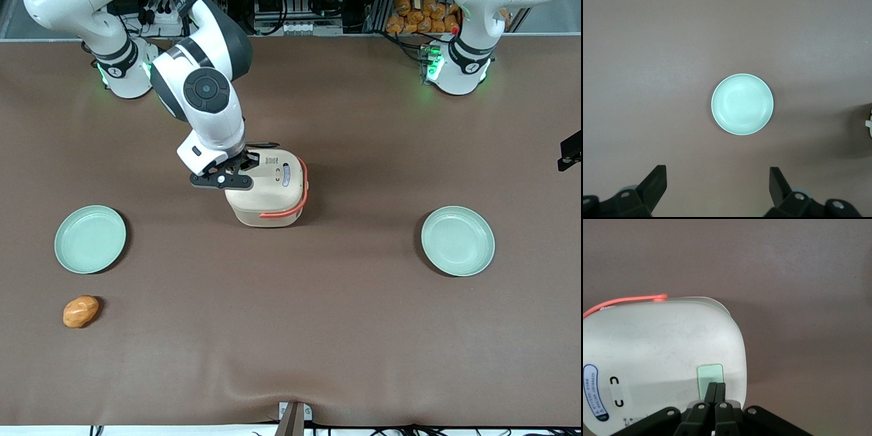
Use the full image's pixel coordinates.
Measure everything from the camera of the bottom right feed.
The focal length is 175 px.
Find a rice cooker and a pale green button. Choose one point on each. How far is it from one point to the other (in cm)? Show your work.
Rice cooker: at (664, 354), depth ≈ 16.7 cm
Pale green button: at (709, 377), depth ≈ 17.5 cm
Difference across the image ≈ 4.9 cm
Depth difference = 17.5 - 16.7 = 0.8 cm
Straight-line distance = √(difference across the image² + depth difference²) = √(4.9² + 0.8²) = 5.0 cm
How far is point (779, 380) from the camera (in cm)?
38.2
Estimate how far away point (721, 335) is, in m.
0.170
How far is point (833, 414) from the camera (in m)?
0.412
